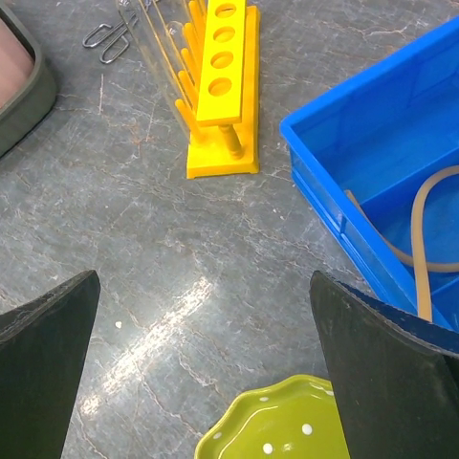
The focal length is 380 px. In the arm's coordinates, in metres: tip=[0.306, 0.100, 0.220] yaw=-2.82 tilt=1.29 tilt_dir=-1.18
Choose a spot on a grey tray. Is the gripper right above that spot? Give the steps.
Grey tray: at (1, 134)
Going straight down, the gripper lands at: (259, 344)
Offset right in the image ≈ -0.303 m
Offset up in the image ≈ 0.260 m
Image right, in the arm's axes = (cos(yaw), sin(yaw)) = (cos(-2.82), sin(-2.82)) = (-0.949, -0.316)
Image up, in the arm's axes = (-sin(yaw), cos(yaw)) = (0.316, -0.949)
Move = offset right * image right + offset up * image up = -0.303 * (-0.949, -0.316) + 0.260 * (0.316, -0.949) = (0.370, -0.151) m
New position = tip + move = (0.306, 0.100) + (0.370, -0.151) = (0.676, -0.051) m
Distance to move = sqrt(0.370^2 + (-0.151)^2) = 0.400 m
Lined up (within 0.02 m)? 0.400 >= 0.02, so no
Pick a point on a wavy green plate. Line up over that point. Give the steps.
Wavy green plate: at (277, 431)
Going straight down, the gripper lands at: (259, 344)
Offset right in the image ≈ 0.012 m
Offset up in the image ≈ -0.069 m
Image right, in the arm's axes = (cos(yaw), sin(yaw)) = (cos(-2.82), sin(-2.82)) = (-0.949, -0.316)
Image up, in the arm's axes = (-sin(yaw), cos(yaw)) = (0.316, -0.949)
Move = offset right * image right + offset up * image up = 0.012 * (-0.949, -0.316) + (-0.069) * (0.316, -0.949) = (-0.033, 0.062) m
New position = tip + move = (0.306, 0.100) + (-0.033, 0.062) = (0.273, 0.162) m
Distance to move = sqrt((-0.033)^2 + 0.062^2) = 0.070 m
Lined up to begin with (within 0.02 m)? 0.070 >= 0.02, so no
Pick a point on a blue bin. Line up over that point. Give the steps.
Blue bin: at (325, 191)
Going straight down, the gripper lands at: (259, 344)
Offset right in the image ≈ 0.065 m
Offset up in the image ≈ 0.097 m
Image right, in the arm's axes = (cos(yaw), sin(yaw)) = (cos(-2.82), sin(-2.82)) = (-0.949, -0.316)
Image up, in the arm's axes = (-sin(yaw), cos(yaw)) = (0.316, -0.949)
Move = offset right * image right + offset up * image up = 0.065 * (-0.949, -0.316) + 0.097 * (0.316, -0.949) = (-0.031, -0.113) m
New position = tip + move = (0.306, 0.100) + (-0.031, -0.113) = (0.275, -0.013) m
Distance to move = sqrt((-0.031)^2 + (-0.113)^2) = 0.117 m
Lined up to begin with (within 0.02 m)? 0.117 >= 0.02, so no
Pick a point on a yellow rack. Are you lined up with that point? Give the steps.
Yellow rack: at (225, 86)
Going straight down, the gripper lands at: (259, 344)
Offset right in the image ≈ -0.007 m
Offset up in the image ≈ 0.213 m
Image right, in the arm's axes = (cos(yaw), sin(yaw)) = (cos(-2.82), sin(-2.82)) = (-0.949, -0.316)
Image up, in the arm's axes = (-sin(yaw), cos(yaw)) = (0.316, -0.949)
Move = offset right * image right + offset up * image up = -0.007 * (-0.949, -0.316) + 0.213 * (0.316, -0.949) = (0.074, -0.200) m
New position = tip + move = (0.306, 0.100) + (0.074, -0.200) = (0.380, -0.100) m
Distance to move = sqrt(0.074^2 + (-0.200)^2) = 0.213 m
Lined up (within 0.02 m)? 0.213 >= 0.02, so no
